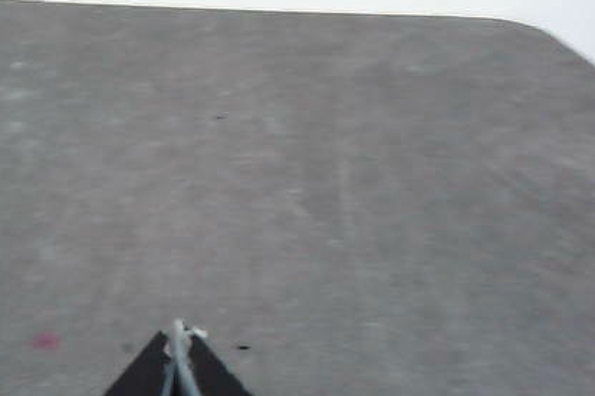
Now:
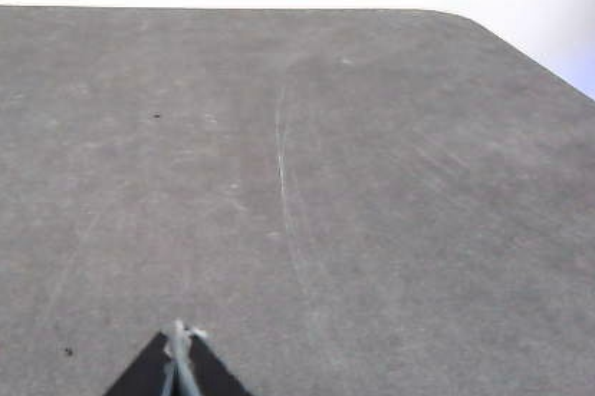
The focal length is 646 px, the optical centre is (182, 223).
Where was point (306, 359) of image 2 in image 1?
[365, 370]
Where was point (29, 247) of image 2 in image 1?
[90, 242]
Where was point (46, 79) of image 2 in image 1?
[110, 77]
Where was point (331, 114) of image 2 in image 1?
[396, 121]
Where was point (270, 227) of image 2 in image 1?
[331, 234]
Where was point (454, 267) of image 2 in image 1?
[522, 285]
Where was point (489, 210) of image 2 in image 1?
[560, 227]
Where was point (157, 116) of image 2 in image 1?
[219, 118]
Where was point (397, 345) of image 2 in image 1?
[460, 362]
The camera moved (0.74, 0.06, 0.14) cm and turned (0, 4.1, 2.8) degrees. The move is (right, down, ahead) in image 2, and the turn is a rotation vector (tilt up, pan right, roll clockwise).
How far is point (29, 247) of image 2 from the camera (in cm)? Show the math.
In image 1: (90, 242)
Lens distortion: small
With the camera's turn undone = (90, 242) rotated by (0, -4.1, -2.8) degrees = (43, 248)
Disparity in x = 43 - 29 = 14 px
Pixels from centre = 43 - 182 = -139 px
Depth = (focal length × move right - pixels from centre × move ahead) / disparity = (646 × 0.74 - (-139) × 0.14) / 14 = (478.04 - (-19.46)) / 14 = 497.5 / 14 = 35.5 cm
